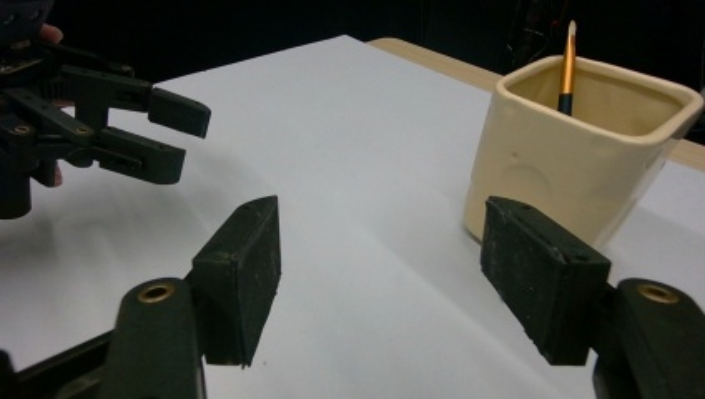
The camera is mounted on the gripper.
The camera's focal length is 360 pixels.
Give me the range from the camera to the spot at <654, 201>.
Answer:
11.1 in
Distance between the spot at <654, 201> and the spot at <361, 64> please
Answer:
14.6 in
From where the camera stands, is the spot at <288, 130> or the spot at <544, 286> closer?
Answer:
the spot at <544, 286>
